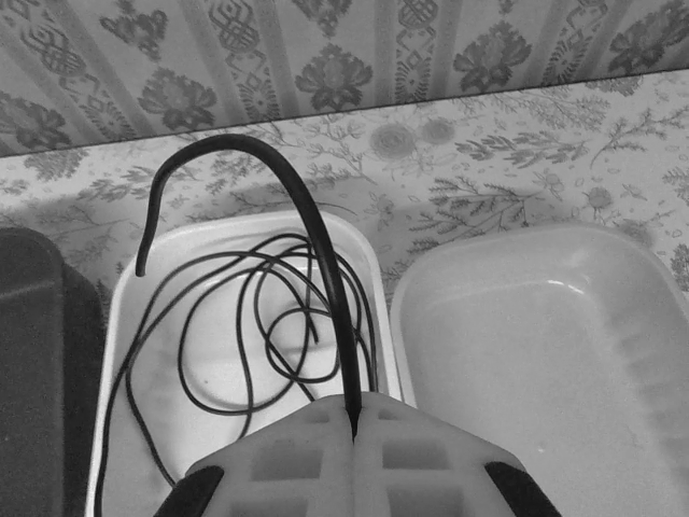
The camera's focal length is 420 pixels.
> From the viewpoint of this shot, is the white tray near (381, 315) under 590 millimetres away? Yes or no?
Yes
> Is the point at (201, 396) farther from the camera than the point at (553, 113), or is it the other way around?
point at (553, 113)
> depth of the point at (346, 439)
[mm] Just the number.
71
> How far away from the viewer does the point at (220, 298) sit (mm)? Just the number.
314
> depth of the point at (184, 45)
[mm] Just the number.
327
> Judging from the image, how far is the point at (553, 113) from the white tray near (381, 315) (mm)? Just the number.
265
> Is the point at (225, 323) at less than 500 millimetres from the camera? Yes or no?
Yes
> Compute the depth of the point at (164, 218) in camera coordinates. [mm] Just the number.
351
